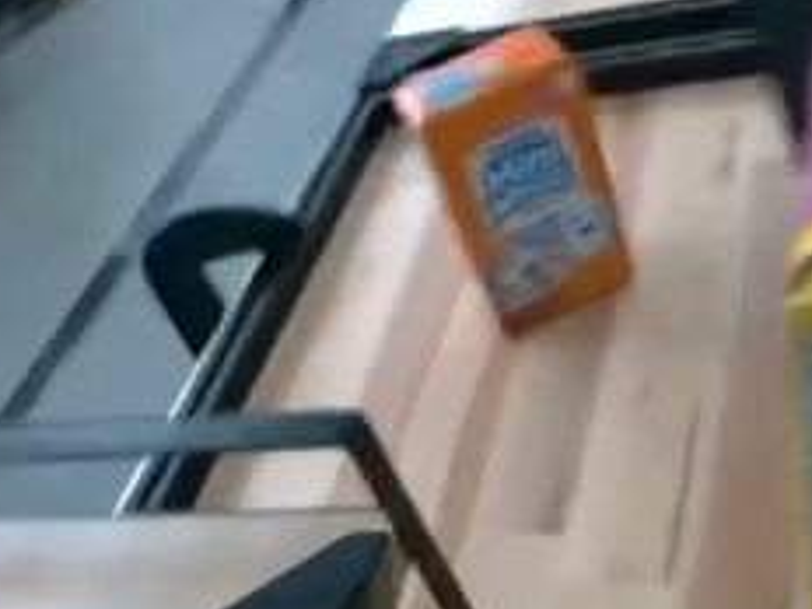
In the real world, how wide is the orange box located at (502, 117)? I need it in mm. Return JSON. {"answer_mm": 71}
Longest side of the orange box located at (502, 117) — how long? I need it in mm. Return JSON. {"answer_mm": 130}
From the camera, how far is the orange box located at (502, 117)? I need it in mm. Return JSON. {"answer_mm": 484}
